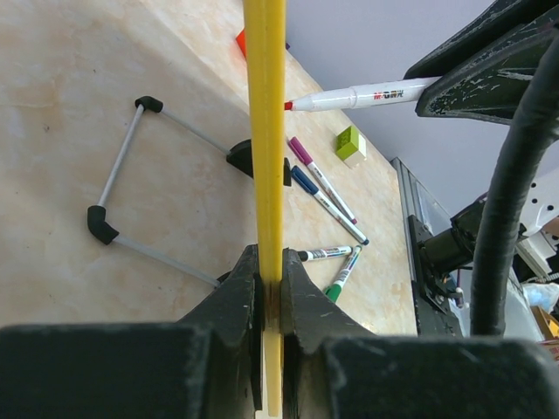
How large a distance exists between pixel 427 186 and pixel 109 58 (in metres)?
0.768

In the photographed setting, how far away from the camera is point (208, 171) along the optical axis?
0.345 m

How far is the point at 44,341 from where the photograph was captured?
3.3 cm

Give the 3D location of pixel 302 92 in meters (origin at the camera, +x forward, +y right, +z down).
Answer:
(0.656, 0.040, -0.204)

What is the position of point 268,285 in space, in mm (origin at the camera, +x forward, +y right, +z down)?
(107, -3, 21)

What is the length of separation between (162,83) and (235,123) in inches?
3.67

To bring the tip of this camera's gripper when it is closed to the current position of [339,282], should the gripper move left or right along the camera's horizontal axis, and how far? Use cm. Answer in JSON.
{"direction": "right", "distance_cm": 6.5}

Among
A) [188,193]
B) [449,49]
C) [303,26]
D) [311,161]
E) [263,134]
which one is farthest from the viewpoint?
[303,26]

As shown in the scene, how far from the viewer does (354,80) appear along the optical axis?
0.785 metres

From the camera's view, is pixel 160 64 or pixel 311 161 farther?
pixel 311 161

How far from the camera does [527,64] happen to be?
0.175m

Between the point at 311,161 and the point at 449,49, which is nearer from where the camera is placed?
the point at 449,49

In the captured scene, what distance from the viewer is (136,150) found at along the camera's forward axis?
0.966 ft

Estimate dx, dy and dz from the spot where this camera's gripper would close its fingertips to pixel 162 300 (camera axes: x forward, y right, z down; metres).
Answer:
(0.093, -0.073, 0.040)

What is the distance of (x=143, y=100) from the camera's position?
0.325 meters

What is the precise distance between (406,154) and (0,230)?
2.681 ft

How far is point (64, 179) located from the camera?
236 millimetres

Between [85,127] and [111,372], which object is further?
[85,127]

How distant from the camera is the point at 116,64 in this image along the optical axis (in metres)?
0.332

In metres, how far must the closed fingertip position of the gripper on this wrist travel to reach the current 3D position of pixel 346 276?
0.274

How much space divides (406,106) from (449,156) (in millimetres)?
156

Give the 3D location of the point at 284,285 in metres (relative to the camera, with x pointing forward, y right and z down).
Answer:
(0.109, 0.001, 0.022)

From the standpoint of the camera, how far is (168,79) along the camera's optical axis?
377mm

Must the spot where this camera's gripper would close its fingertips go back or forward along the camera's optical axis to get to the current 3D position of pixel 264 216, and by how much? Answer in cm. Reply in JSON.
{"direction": "back", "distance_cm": 5.5}

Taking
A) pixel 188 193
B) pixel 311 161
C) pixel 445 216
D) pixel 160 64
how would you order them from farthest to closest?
pixel 445 216 → pixel 311 161 → pixel 160 64 → pixel 188 193

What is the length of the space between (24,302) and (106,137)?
139mm

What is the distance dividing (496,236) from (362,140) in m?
0.573
